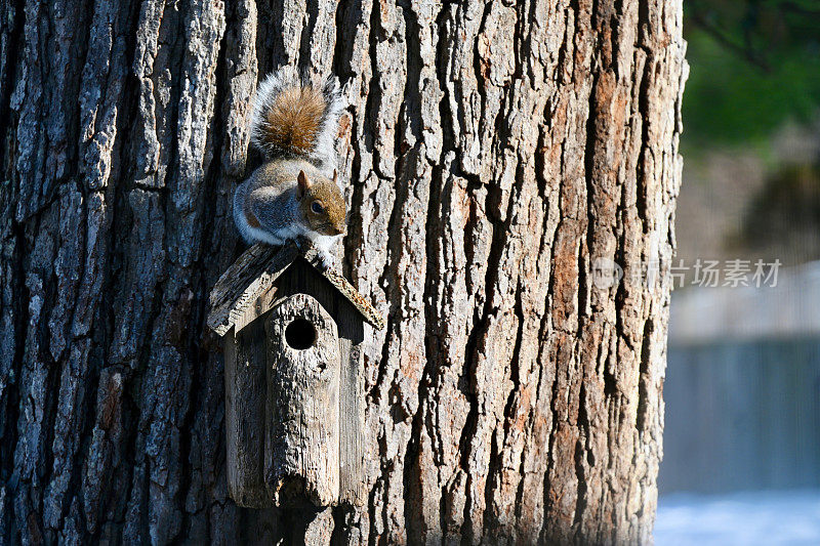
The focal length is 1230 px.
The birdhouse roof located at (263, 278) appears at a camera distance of 114 centimetres.
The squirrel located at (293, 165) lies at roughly 123 centimetres from the camera.
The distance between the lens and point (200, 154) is 121 centimetres.
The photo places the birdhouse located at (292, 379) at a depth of 114 centimetres.
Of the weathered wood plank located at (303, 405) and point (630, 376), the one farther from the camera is point (630, 376).
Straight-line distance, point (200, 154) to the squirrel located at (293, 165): 9 centimetres.
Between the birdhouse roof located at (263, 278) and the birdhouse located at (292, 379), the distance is 10 centimetres.
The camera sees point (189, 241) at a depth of 121 centimetres.
